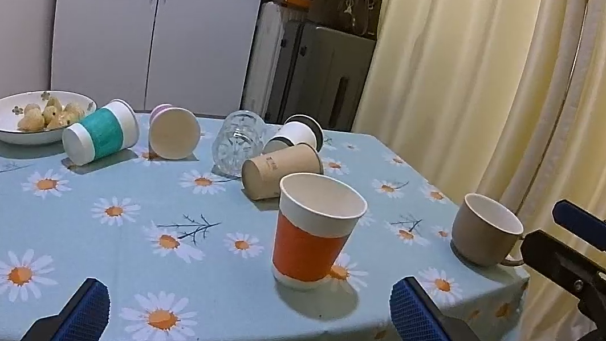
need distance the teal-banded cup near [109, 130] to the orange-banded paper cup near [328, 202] Estimated: 297 millimetres.
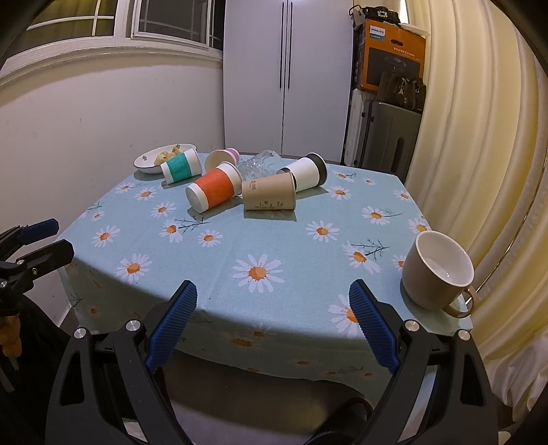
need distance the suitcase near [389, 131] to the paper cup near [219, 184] Estimated: 1083 millimetres.
